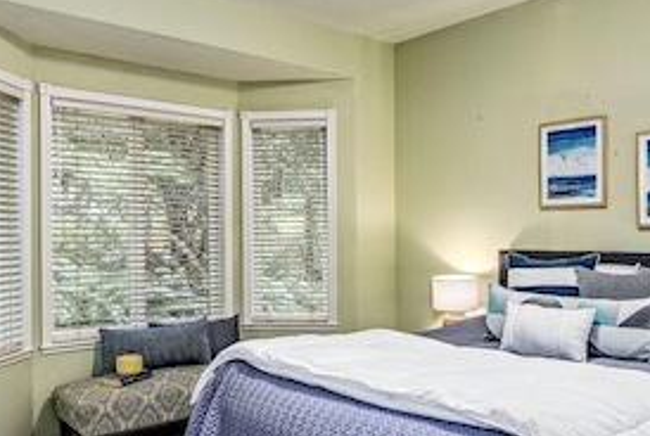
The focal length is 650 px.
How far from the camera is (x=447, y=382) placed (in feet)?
6.78

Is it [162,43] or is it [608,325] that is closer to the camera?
[608,325]

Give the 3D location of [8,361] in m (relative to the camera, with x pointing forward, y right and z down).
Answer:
(3.48, -1.73, 0.78)

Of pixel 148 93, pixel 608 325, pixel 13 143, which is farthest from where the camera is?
pixel 148 93

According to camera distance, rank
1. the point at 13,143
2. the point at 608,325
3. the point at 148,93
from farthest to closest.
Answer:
1. the point at 148,93
2. the point at 13,143
3. the point at 608,325

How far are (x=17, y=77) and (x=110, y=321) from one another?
1.58 metres

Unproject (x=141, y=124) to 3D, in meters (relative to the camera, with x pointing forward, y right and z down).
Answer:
(4.29, -1.23, -0.62)

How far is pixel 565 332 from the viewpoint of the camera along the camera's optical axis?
268 centimetres

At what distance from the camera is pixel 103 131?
4.13 metres

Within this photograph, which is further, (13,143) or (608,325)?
(13,143)

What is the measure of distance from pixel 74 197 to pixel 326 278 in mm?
1802

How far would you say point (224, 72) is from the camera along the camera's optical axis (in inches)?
175

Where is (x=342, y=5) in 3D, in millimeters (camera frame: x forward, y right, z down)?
(4144, 108, -1352)

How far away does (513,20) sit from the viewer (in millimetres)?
4164

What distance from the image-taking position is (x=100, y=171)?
4.11 meters

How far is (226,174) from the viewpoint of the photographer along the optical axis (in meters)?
4.66

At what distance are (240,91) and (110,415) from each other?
246cm

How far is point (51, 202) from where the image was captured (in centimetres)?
387

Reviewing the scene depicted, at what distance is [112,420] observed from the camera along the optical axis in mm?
3366

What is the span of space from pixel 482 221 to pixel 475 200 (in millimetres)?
154

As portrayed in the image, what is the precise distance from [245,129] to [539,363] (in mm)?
2944

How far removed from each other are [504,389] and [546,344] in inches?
32.1
